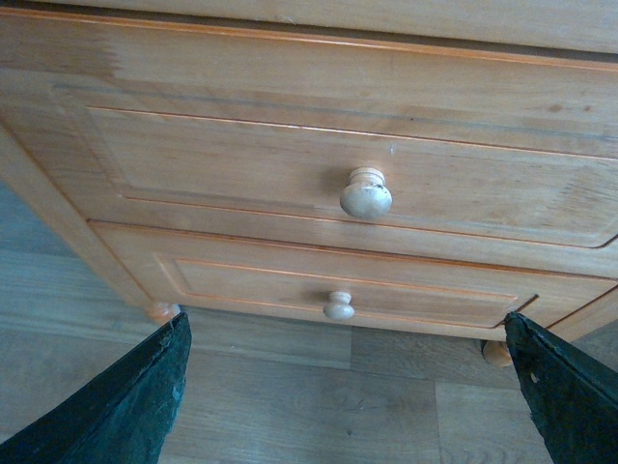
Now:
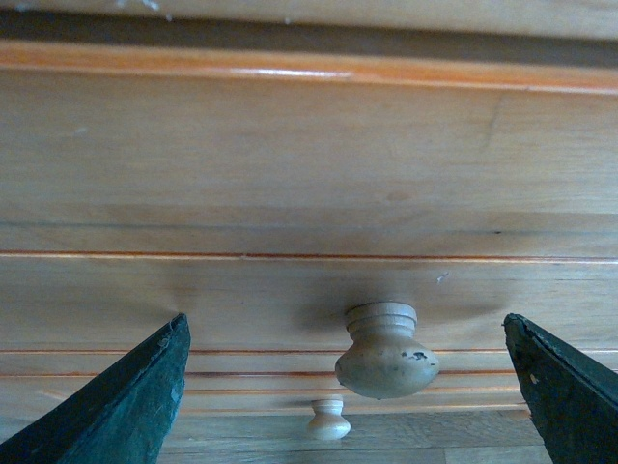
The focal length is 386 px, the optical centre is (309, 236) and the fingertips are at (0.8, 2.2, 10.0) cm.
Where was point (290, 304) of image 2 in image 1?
[312, 164]
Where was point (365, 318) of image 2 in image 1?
[357, 173]
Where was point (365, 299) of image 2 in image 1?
[356, 163]
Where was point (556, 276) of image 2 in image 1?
[449, 153]
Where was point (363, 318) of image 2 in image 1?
[357, 173]
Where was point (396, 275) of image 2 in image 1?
[370, 145]
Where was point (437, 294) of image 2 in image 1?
[392, 163]
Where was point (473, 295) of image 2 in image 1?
[411, 165]
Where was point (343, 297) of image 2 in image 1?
[347, 160]
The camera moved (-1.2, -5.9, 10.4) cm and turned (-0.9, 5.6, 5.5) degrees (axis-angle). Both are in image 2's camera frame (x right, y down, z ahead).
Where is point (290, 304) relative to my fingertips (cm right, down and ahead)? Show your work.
Match in image 1: (312, 164)
Lens distortion: small
With the camera's turn undone = (312, 164) rotated by (0.9, -5.6, -5.5) degrees = (267, 159)
Disparity in y = 159 − 304 = -145 px
Pixels from centre = 159 − 236 = -77 px
Depth = (focal length × move down − pixels from centre × move ahead) ÷ disparity = (386 × (-5.9) − (-77) × 10.4) ÷ (-145) = (-2277.4 − (-800.8)) ÷ (-145) = -1476.6 ÷ (-145) = 10.2 cm
Right of the camera = (x − centre x) × depth ÷ focal length = (290 − 309) × 10.2 ÷ 386 = -0.5 cm
Down from the camera = (y − centre y) × depth ÷ focal length = (304 − 236) × 10.2 ÷ 386 = 1.8 cm
Offset = (right, down, depth) − fingertips = (-0.5, 1.8, 10.2) − (0.8, 2.2, 10.0) = (-1.3, -0.4, 0.2) cm
If I closed now, would that point be between the fingertips? yes
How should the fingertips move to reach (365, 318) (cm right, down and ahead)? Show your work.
Match in image 1: (357, 173)
Lens distortion: small
With the camera's turn undone = (357, 173) rotated by (0.9, -5.6, -5.5) degrees = (313, 165)
Disparity in y = 165 − 318 = -153 px
Pixels from centre = 165 − 236 = -71 px
Depth = (focal length × move down − pixels from centre × move ahead) ÷ disparity = (386 × (-5.9) − (-71) × 10.4) ÷ (-153) = (-2277.4 − (-738.4)) ÷ (-153) = -1539 ÷ (-153) = 10.1 cm
Right of the camera = (x − centre x) × depth ÷ focal length = (365 − 309) × 10.1 ÷ 386 = 1.5 cm
Down from the camera = (y − centre y) × depth ÷ focal length = (318 − 236) × 10.1 ÷ 386 = 2.1 cm
Offset = (right, down, depth) − fingertips = (1.5, 2.1, 10.1) − (0.8, 2.2, 10.0) = (0.7, -0.1, 0.1) cm
If I closed now, would that point be between the fingertips? yes
